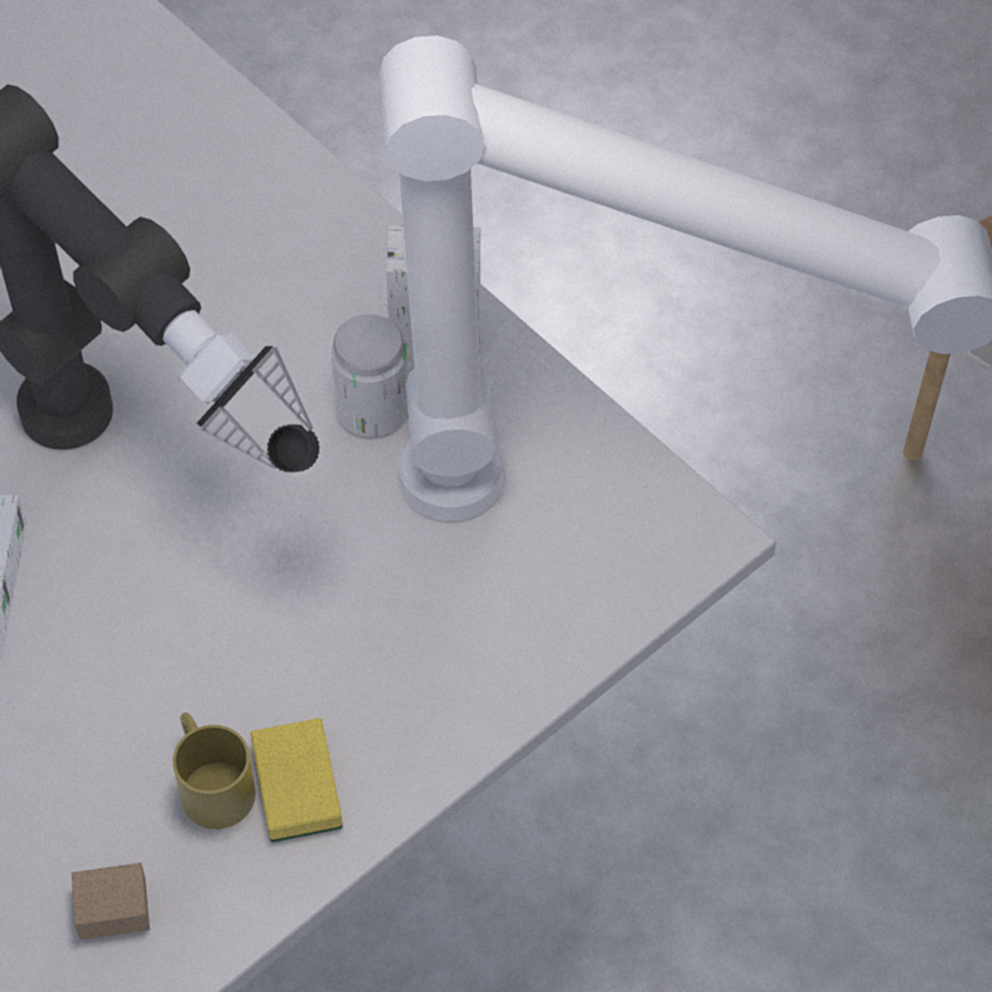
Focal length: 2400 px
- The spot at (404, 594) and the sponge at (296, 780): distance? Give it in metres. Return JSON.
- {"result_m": 0.26}
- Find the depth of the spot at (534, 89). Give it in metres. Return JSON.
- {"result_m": 3.81}
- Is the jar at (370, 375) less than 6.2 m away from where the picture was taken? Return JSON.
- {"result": true}
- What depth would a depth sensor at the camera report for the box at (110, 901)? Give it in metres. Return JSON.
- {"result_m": 2.30}
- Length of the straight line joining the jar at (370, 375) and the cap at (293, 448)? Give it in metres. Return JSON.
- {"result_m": 0.25}
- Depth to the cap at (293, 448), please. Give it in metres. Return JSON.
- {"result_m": 2.32}
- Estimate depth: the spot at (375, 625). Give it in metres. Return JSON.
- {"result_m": 2.51}
